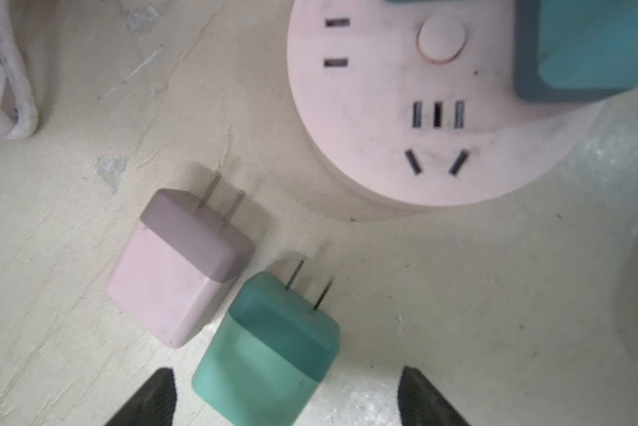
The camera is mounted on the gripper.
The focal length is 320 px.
**Reading the camera's view from left to right, is the gripper reached before the round socket?**
yes

**For the green plug at column 265, row 357 to have a larger x coordinate than the round socket, which way must the x-axis increase across the image: right or left?**
left

**To pan the camera from the pink plug at column 179, row 266 toward the free two-slot outlet, which way should it turn, left or right?**
right

**If a card slides sideways across the lens and the pink plug at column 179, row 266 is still visible after the free two-slot outlet is hidden, which side did the card come from, left or right?**
right

